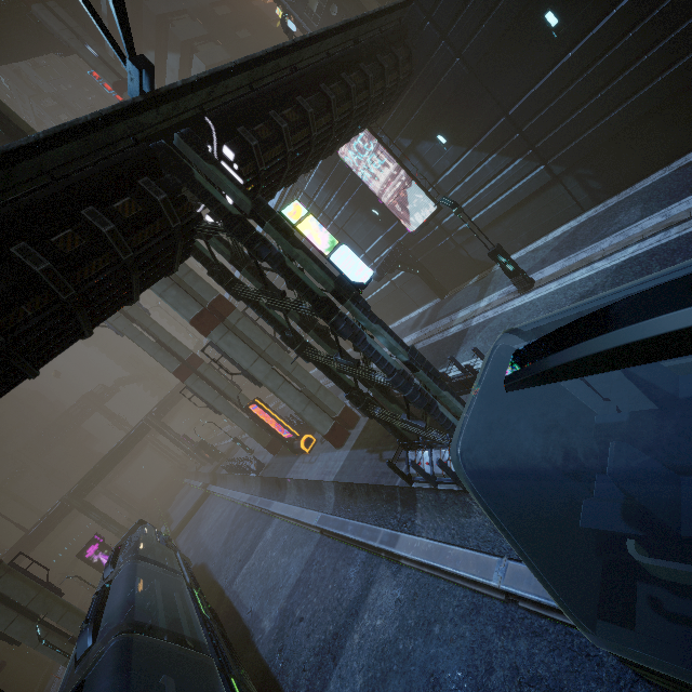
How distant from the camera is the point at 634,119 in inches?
528

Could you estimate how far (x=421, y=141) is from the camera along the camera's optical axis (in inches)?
712

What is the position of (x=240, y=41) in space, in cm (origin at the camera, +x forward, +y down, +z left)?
(3759, -3307, 1145)

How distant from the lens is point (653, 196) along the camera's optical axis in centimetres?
1316

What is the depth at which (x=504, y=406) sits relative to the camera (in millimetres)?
4223

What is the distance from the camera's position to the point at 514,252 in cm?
1986

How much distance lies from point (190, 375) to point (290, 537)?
1412 cm

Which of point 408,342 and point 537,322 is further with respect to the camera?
point 408,342

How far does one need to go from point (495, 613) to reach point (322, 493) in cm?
1119

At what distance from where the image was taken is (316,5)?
25688 mm

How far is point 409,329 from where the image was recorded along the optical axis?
2469 centimetres

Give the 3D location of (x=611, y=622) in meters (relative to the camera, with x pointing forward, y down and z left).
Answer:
(4.22, 3.37, -3.24)

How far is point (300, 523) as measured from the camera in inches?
719

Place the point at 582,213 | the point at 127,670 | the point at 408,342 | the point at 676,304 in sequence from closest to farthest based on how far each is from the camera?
1. the point at 676,304
2. the point at 127,670
3. the point at 582,213
4. the point at 408,342

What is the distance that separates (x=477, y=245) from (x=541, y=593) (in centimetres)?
1791

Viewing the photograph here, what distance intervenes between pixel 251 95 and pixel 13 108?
85.9 meters

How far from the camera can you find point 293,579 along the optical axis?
15438 mm

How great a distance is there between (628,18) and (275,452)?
96.4 ft

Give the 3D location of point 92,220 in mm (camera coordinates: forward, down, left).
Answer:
(6660, -2425, 4881)

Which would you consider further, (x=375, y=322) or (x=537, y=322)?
(x=537, y=322)

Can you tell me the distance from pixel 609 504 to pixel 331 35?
14.5m

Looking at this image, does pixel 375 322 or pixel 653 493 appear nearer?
pixel 653 493

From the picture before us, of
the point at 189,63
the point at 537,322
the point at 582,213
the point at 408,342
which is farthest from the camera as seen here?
the point at 189,63
